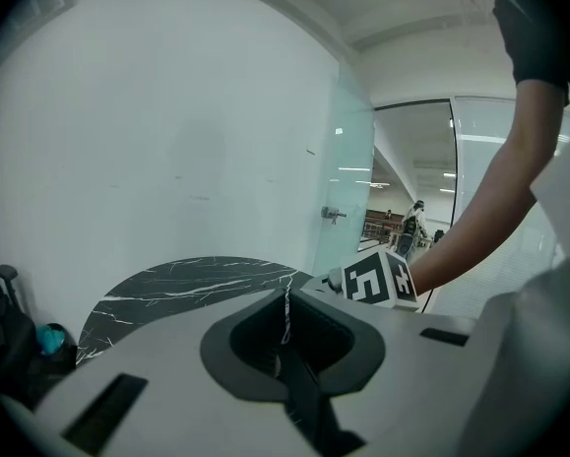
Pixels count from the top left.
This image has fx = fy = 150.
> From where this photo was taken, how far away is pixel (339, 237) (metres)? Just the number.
1.377
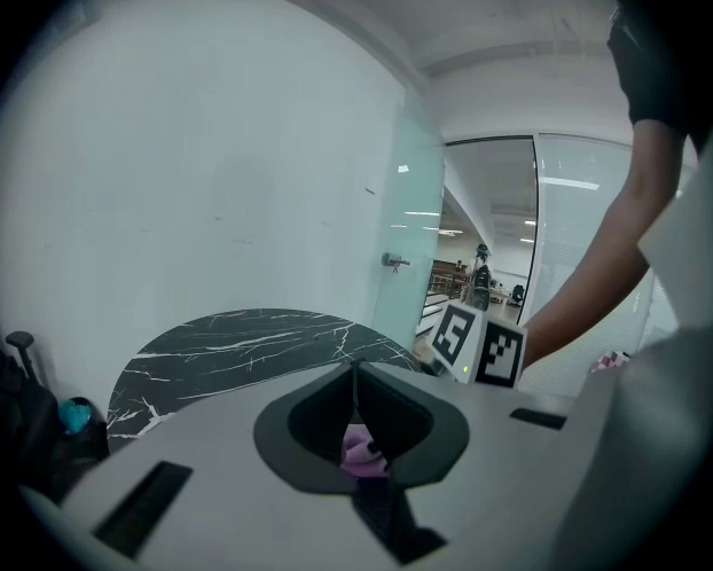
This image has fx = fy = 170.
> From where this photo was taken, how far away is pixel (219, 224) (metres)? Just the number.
0.539
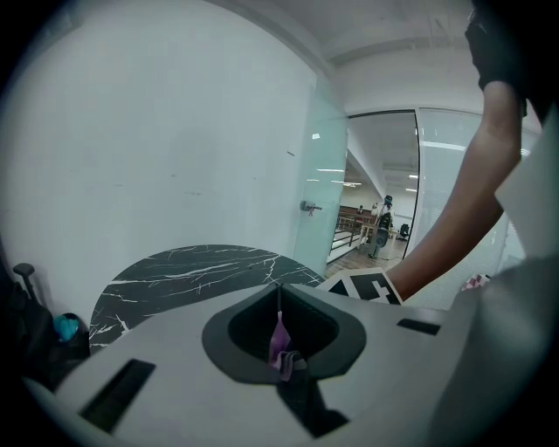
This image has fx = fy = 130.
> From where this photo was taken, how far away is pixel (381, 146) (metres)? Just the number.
2.598
